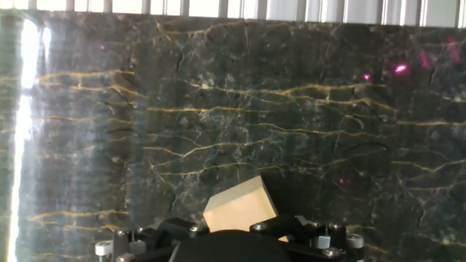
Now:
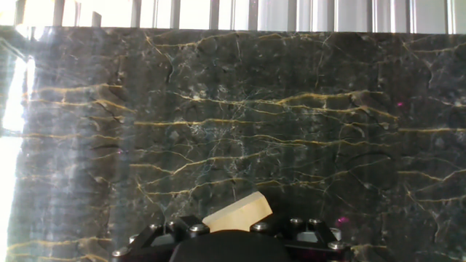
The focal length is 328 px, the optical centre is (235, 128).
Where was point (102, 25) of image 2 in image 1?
[113, 10]
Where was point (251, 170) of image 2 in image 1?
[255, 156]
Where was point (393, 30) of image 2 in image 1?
[402, 22]
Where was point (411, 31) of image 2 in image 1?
[420, 24]
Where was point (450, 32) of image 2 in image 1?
[460, 25]
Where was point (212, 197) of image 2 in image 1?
[218, 179]
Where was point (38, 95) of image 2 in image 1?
[55, 79]
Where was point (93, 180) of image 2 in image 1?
[110, 160]
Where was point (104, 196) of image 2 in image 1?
[121, 174]
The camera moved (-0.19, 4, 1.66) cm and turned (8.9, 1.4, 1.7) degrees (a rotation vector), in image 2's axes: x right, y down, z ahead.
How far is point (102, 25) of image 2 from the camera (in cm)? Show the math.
In image 1: (113, 10)
Lens distortion: small
Without the rotation = (113, 10) rotated by (-8.9, -1.4, -1.7) degrees = (106, 68)
Shift in y = 68 - 25 = 43 px
Pixels from centre = 68 - 128 = -60 px
Depth = (focal length × move down - pixels from centre × move ahead) / shift = (328 × 4 - (-60) × 1.66) / 43 = (1312 - (-99.6)) / 43 = 1411.6 / 43 = 32.8 cm
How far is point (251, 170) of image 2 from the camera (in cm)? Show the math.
In image 1: (255, 156)
Lens distortion: small
Without the rotation = (255, 156) rotated by (-8.9, -1.4, -1.7) degrees = (249, 208)
Shift in y = 208 - 170 = 38 px
Pixels from centre = 208 - 128 = 80 px
Depth = (focal length × move down - pixels from centre × move ahead) / shift = (328 × 4 - 80 × 1.66) / 38 = (1312 - 132.8) / 38 = 1179.2 / 38 = 31.0 cm
